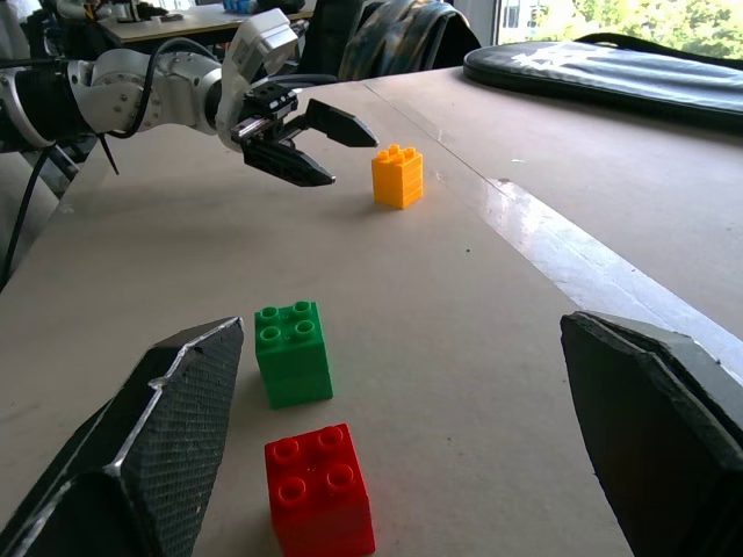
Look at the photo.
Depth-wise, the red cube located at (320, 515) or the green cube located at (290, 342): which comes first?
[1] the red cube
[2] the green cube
[1]

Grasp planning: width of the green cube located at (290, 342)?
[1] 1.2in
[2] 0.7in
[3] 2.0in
[1]

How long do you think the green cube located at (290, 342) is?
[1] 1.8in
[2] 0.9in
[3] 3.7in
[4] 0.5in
[1]

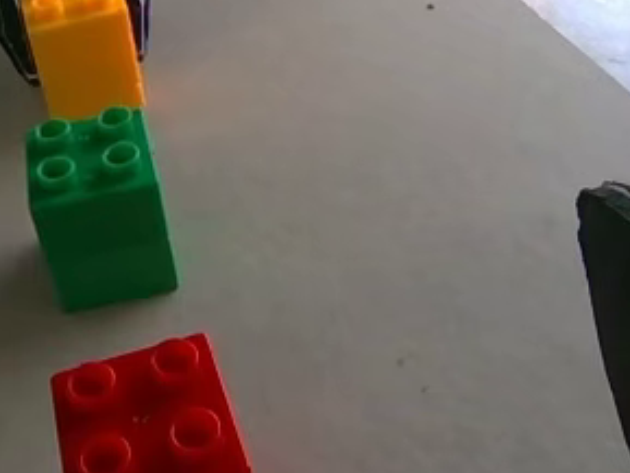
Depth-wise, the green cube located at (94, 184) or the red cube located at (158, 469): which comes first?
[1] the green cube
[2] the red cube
[2]

